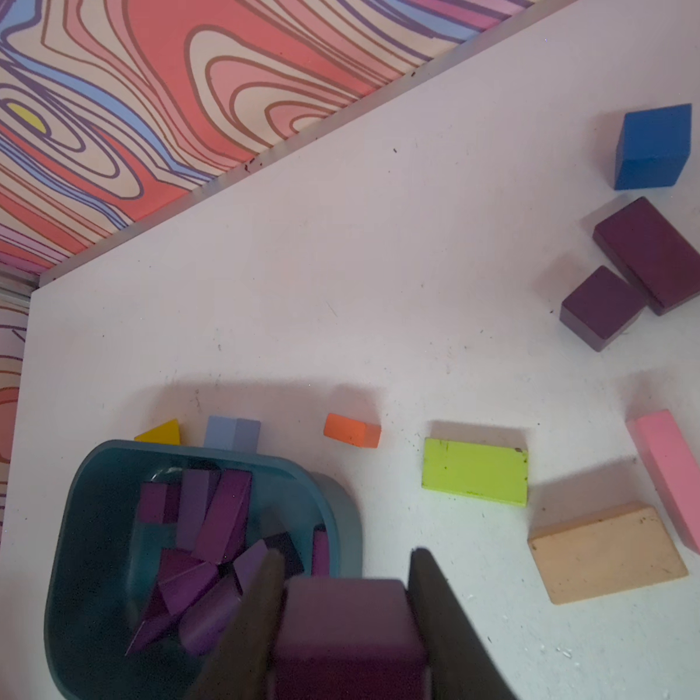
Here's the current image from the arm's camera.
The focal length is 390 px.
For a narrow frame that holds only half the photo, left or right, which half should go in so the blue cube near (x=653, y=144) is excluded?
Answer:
left
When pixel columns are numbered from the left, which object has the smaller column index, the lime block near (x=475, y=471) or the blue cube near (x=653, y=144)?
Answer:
the lime block
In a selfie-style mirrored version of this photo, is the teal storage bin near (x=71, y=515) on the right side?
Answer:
yes
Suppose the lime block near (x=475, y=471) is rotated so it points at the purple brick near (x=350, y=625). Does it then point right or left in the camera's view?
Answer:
left
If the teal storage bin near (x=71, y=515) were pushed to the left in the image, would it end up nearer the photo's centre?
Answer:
no
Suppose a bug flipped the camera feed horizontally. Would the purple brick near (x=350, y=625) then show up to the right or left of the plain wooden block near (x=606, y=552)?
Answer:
right
